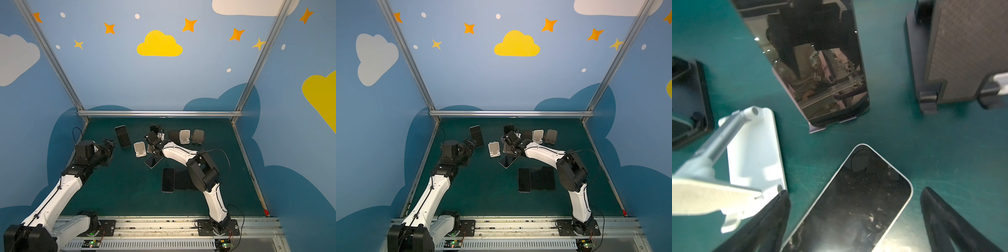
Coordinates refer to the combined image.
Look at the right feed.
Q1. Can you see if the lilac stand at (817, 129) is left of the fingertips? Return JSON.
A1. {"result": true}

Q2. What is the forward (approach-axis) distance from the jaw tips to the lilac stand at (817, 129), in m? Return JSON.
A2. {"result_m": 0.084}

